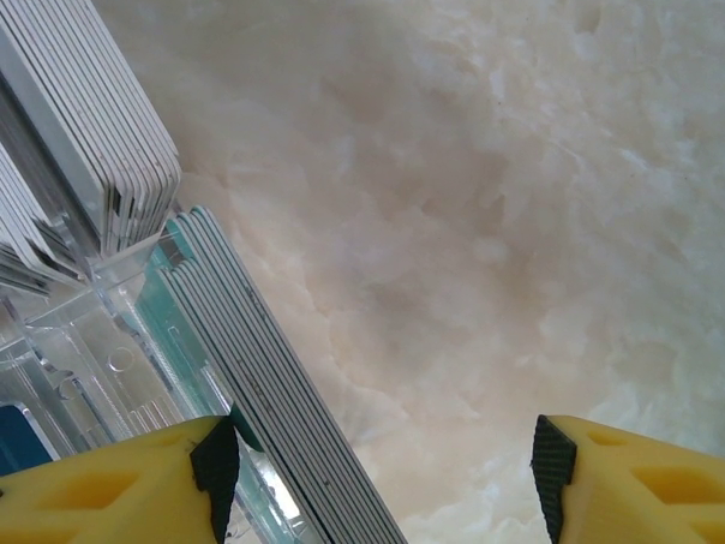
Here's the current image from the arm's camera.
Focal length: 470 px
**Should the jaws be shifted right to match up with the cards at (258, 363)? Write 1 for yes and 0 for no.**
0

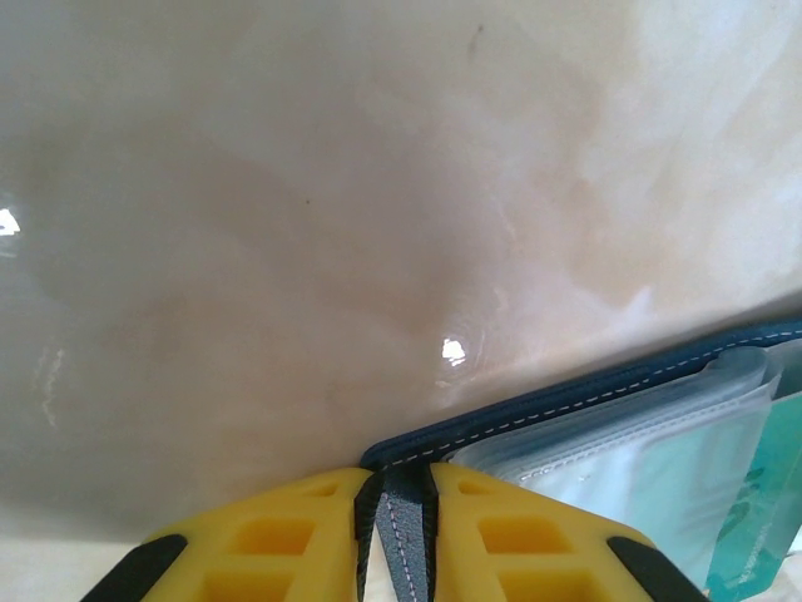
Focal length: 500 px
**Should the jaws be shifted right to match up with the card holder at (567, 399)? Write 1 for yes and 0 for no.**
1

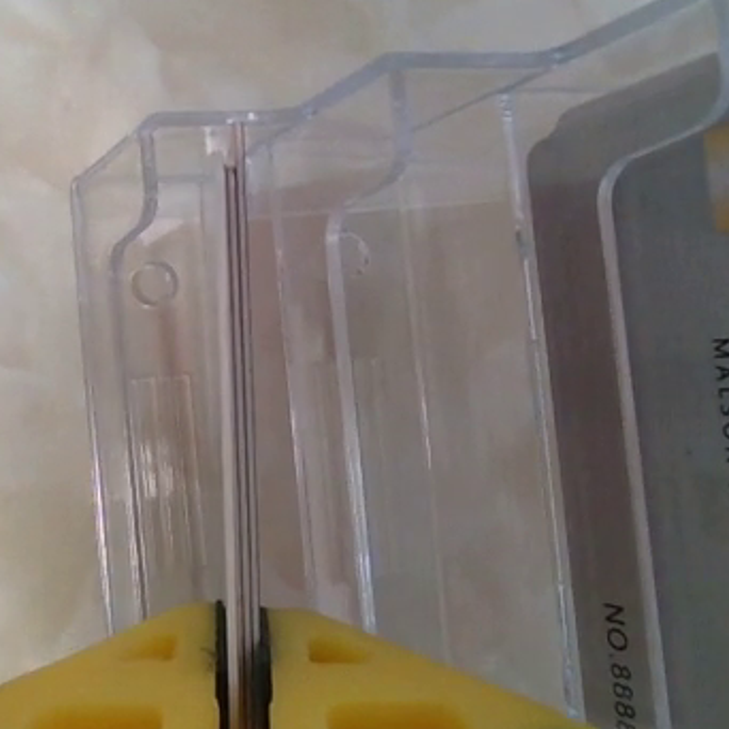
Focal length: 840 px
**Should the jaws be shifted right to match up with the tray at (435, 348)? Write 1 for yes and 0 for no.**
1

